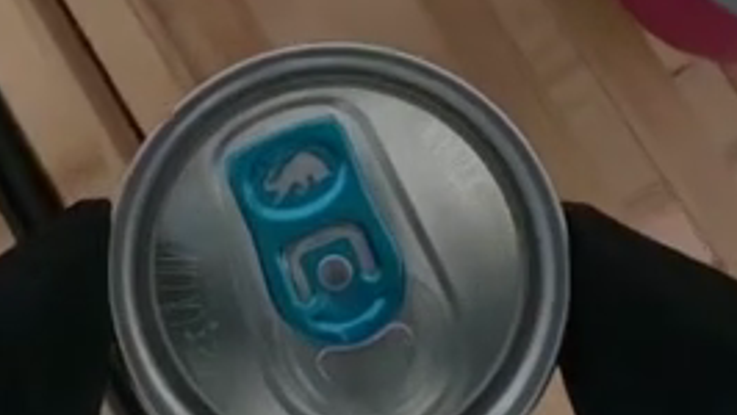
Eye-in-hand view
I'd like the distance from the camera to the blue can at (342,272). Answer in inches. -> 3.8 in
Report the point-to-point distance between pixel (383,333) and the blue can at (342,272). Answer in inches. -> 0.3 in
Q: distance between pixel (666,125) and pixel (339,255), in inches? -> 6.2 in
